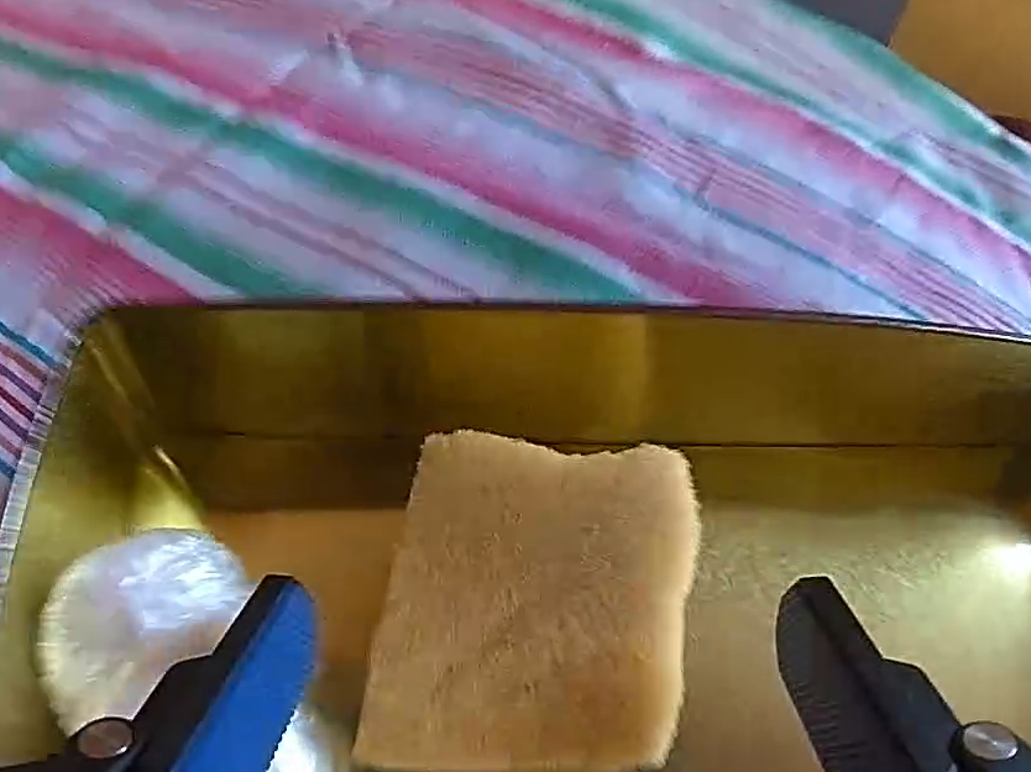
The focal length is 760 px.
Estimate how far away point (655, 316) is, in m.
0.145
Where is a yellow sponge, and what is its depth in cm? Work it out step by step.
Pixel: (530, 639)
Edges: (388, 594), (682, 625)
Size in the image = √((682 - 388)² + (625 - 594)²) = 296 px
Real size ≈ 5.2 cm
Depth = focal length · real size / size in the image = 760 · 5.2 / 296 = 13.4 cm
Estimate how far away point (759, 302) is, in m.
0.221
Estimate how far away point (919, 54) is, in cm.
68.2
